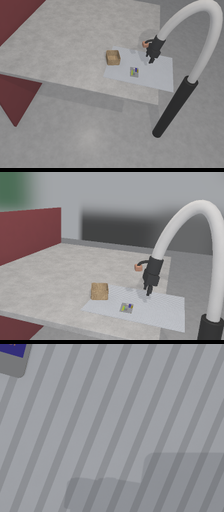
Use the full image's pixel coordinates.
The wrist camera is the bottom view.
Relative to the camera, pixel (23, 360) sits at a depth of 15 cm.
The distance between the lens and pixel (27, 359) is 15 cm.
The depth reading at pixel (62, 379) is 16 cm.
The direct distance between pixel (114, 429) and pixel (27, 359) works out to 6 cm.
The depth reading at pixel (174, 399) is 16 cm.
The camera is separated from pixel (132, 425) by 16 cm.
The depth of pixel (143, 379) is 16 cm.
